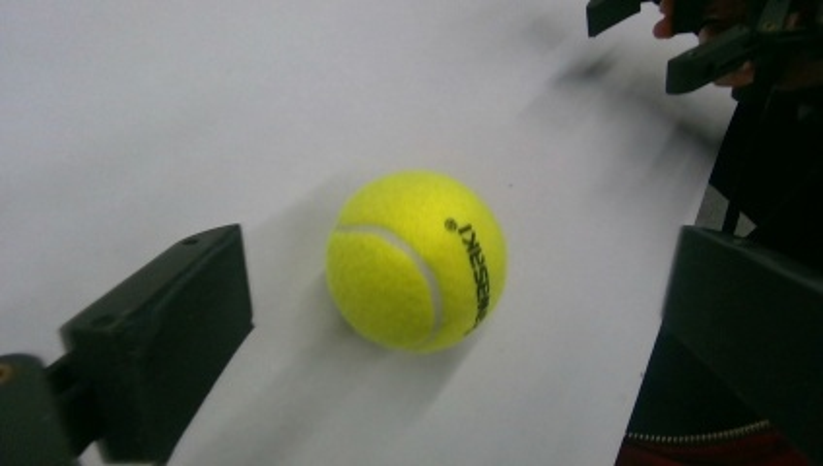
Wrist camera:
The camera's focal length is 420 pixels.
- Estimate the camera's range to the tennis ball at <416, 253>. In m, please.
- It's about 0.128 meters away.
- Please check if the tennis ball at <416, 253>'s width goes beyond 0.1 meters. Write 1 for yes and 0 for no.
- 0
